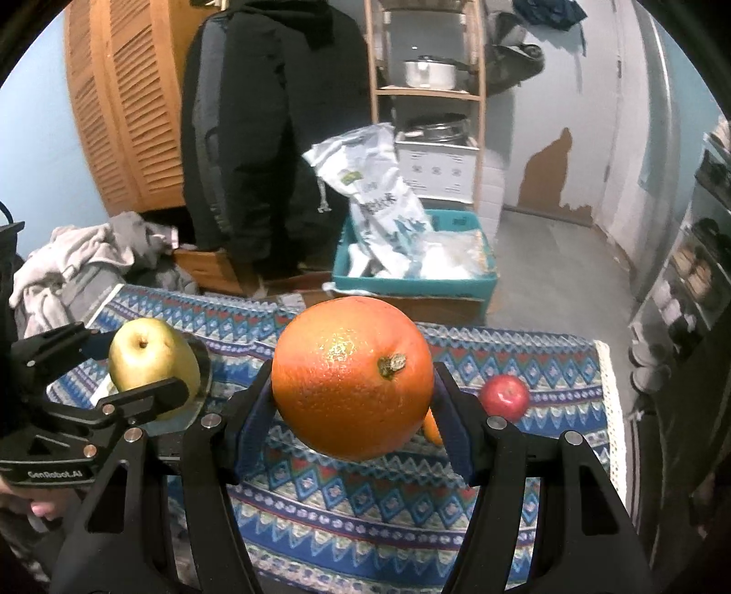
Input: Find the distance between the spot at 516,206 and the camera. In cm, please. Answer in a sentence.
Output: Relative to the camera, the spot at 516,206 sits at a depth of 142.3 cm.
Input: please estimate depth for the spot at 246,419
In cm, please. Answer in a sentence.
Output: From the viewpoint of this photo, the spot at 246,419 is 7.6 cm away.
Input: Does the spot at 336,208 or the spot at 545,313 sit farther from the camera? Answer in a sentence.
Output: Of the two, the spot at 336,208 and the spot at 545,313, the farther is the spot at 545,313.
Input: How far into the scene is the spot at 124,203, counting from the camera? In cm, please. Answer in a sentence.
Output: The estimated depth of the spot at 124,203 from the camera is 86.1 cm.
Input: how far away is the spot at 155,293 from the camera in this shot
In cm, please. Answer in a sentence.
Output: The picture puts the spot at 155,293 at a depth of 55.9 cm.
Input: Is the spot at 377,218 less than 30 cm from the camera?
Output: no
